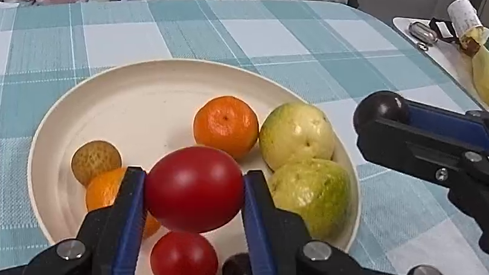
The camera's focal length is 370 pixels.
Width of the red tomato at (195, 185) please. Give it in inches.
1.2
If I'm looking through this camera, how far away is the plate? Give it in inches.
10.5
